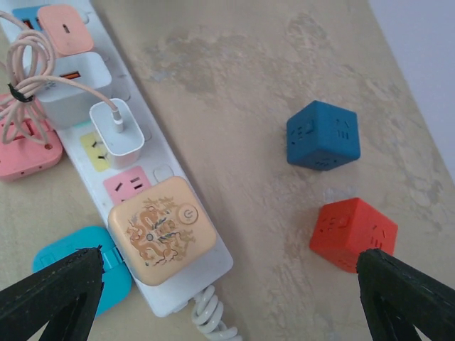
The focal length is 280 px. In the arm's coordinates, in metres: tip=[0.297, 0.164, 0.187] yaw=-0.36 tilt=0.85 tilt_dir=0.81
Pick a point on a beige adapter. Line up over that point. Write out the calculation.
Beige adapter: pixel (161, 229)
Where the gripper would land: (174, 261)
Offset right in the picture ≈ -0.009 m
Offset up in the picture ≈ 0.019 m
Picture right, in the arm's axes = (cos(yaw), sin(yaw)) = (cos(-0.36), sin(-0.36)) = (0.936, -0.352)
Picture up, in the arm's axes = (-sin(yaw), cos(yaw)) = (0.352, 0.936)
Move = offset right * picture right + offset up * picture up = -0.009 * (0.936, -0.352) + 0.019 * (0.352, 0.936) = (-0.002, 0.021) m
Target = tip + move = (0.297, 0.164) + (-0.002, 0.021) = (0.295, 0.185) m
Length of the move = sqrt((-0.002)^2 + 0.021^2) = 0.021 m
Already lined up (within 0.02 m)? 0.021 >= 0.02, so no
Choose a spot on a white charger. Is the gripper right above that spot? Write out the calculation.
White charger: pixel (122, 147)
Where the gripper would land: (174, 261)
Offset right in the picture ≈ -0.037 m
Offset up in the picture ≈ 0.075 m
Picture right, in the arm's axes = (cos(yaw), sin(yaw)) = (cos(-0.36), sin(-0.36)) = (0.936, -0.352)
Picture up, in the arm's axes = (-sin(yaw), cos(yaw)) = (0.352, 0.936)
Move = offset right * picture right + offset up * picture up = -0.037 * (0.936, -0.352) + 0.075 * (0.352, 0.936) = (-0.008, 0.083) m
Target = tip + move = (0.297, 0.164) + (-0.008, 0.083) = (0.289, 0.247) m
Length of the move = sqrt((-0.008)^2 + 0.083^2) = 0.083 m
Lined up (within 0.02 m)? 0.083 >= 0.02, so no
